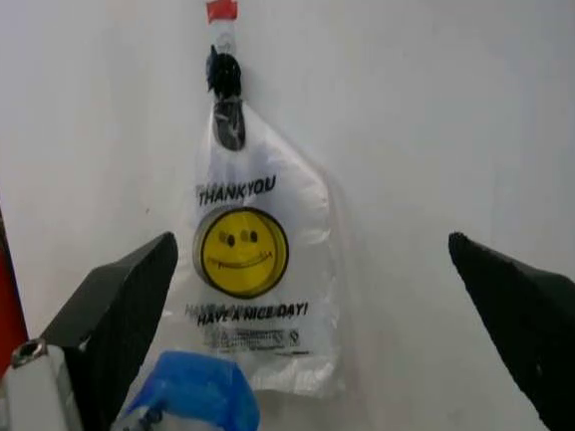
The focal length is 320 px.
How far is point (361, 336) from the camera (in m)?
0.540
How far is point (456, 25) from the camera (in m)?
0.428
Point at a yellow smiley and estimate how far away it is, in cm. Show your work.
Pixel: (242, 242)
Endpoints: (195, 252), (287, 252)
Apparent size = 287 - 195 = 92 px
Real size ≈ 16.5 cm
Distance from the camera = focal length * real size / apparent size = 320 * 16.5 / 92 = 57.4 cm
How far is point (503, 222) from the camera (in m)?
0.441
